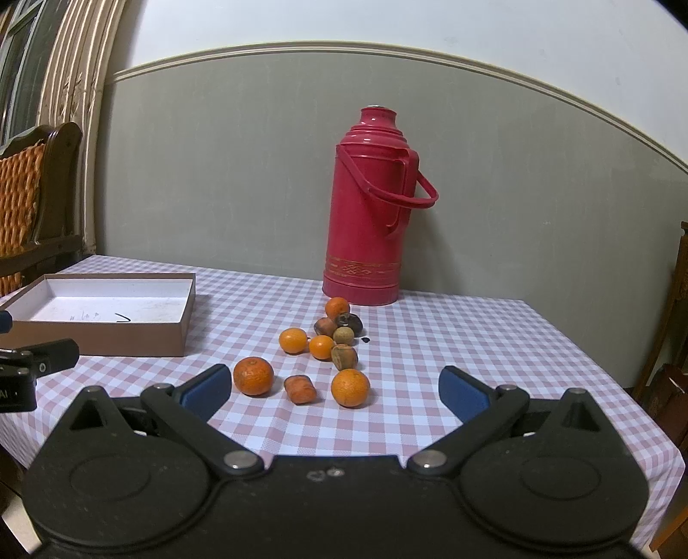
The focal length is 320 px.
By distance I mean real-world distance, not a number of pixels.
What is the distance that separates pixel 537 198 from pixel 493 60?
36.4cm

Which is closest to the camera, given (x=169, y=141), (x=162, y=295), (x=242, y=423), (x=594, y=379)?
(x=242, y=423)

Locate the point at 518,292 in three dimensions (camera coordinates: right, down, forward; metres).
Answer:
(0.452, 0.001, 0.703)

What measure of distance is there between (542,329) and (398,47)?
2.243 ft

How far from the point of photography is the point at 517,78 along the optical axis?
550mm

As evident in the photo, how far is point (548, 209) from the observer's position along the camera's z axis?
0.636m

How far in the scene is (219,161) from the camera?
0.685 m

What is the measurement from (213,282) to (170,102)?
50.3cm

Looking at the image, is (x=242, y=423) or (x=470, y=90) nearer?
(x=242, y=423)

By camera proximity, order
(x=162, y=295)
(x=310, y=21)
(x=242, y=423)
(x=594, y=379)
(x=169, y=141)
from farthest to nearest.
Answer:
(x=169, y=141), (x=310, y=21), (x=162, y=295), (x=594, y=379), (x=242, y=423)

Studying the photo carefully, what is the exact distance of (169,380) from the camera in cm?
30.8

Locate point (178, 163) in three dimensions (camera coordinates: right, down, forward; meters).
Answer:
(-0.397, -0.323, 0.693)

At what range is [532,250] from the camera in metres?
0.669

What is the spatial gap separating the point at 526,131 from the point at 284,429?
2.544 ft

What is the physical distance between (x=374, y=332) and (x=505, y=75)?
0.671m

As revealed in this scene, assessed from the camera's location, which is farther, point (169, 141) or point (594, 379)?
point (169, 141)

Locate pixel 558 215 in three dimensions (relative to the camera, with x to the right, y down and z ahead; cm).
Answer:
(54.7, -18.7, 63.6)

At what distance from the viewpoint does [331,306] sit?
0.497 meters

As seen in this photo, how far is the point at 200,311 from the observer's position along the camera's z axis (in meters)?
0.491

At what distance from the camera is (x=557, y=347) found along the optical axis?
0.460 m

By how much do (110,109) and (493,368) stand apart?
3.682 feet

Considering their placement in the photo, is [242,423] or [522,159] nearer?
[242,423]

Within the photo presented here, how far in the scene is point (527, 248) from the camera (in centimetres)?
67.0
